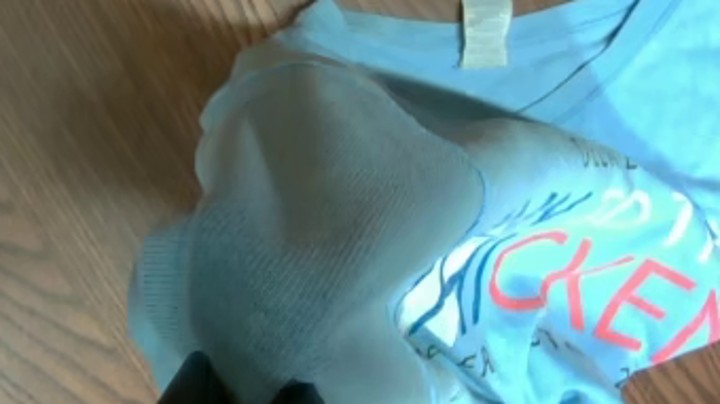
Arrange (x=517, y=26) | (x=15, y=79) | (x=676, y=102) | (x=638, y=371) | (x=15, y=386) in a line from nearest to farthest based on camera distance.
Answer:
1. (x=15, y=79)
2. (x=15, y=386)
3. (x=517, y=26)
4. (x=676, y=102)
5. (x=638, y=371)

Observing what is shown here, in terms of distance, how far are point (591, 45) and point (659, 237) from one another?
110 mm

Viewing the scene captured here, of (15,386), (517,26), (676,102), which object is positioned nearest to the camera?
(15,386)

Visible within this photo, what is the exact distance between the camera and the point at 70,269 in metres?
0.337

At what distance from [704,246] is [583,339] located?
0.082 meters

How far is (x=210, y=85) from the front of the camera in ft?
1.116

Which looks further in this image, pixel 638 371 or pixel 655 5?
pixel 638 371

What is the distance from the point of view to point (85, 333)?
346 mm

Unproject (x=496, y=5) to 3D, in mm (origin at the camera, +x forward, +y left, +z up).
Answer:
(377, -72, 106)

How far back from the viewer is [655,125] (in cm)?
41.6

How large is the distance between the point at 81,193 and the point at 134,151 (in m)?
0.034

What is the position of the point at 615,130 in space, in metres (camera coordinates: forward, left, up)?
(0.410, -0.140, 0.041)

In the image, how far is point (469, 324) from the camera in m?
0.383

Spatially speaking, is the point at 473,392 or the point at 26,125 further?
the point at 473,392

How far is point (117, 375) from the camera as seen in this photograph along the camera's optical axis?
356mm

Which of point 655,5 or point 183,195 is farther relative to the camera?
point 655,5

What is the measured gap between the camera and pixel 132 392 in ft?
1.182

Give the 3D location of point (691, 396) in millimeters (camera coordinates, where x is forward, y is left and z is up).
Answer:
(472, -200, -119)

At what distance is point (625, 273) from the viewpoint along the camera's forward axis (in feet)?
1.320

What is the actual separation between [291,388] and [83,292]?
0.292 m

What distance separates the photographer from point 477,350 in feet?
1.277

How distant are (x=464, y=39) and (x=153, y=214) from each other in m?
0.189

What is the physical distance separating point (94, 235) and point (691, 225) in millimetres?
318
